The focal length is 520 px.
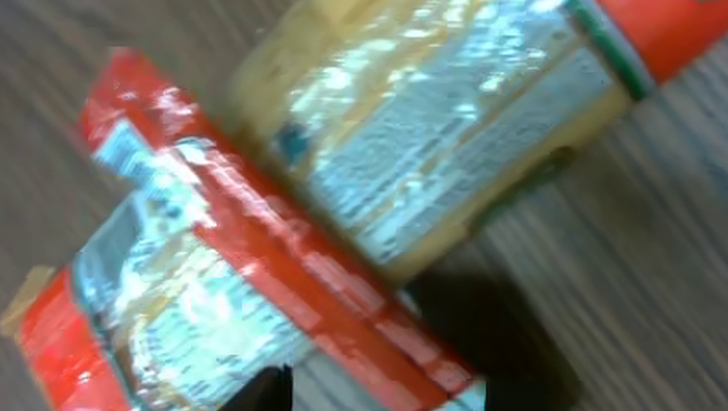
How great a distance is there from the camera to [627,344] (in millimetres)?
145

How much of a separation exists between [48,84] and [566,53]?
209 mm

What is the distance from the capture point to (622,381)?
147 mm

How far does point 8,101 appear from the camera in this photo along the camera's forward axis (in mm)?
235

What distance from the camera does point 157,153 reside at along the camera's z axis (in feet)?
0.441

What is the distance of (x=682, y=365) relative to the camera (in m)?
0.140

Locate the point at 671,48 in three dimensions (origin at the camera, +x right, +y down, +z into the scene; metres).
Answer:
(0.068, -0.035, 0.111)

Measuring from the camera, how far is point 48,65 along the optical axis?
222 mm

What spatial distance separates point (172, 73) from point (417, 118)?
0.114m

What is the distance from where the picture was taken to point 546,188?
149 mm

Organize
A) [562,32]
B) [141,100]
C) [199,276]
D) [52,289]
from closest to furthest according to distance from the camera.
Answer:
[562,32] < [141,100] < [199,276] < [52,289]

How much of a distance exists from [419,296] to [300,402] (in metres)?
0.064

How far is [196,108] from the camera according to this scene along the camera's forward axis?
13.3 centimetres

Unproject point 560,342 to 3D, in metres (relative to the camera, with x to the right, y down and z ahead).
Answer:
(0.059, 0.041, 0.153)

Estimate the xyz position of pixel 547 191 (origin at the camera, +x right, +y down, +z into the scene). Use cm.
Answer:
(5.4, -0.4, 14.9)

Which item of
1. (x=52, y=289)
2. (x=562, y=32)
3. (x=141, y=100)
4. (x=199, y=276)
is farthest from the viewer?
(x=52, y=289)

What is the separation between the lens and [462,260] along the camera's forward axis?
0.162 metres

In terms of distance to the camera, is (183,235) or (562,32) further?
(183,235)

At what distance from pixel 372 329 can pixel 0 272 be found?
206 millimetres

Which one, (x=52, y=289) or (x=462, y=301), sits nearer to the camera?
(x=462, y=301)

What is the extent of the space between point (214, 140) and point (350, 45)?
42 mm

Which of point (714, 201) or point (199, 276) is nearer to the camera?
point (714, 201)
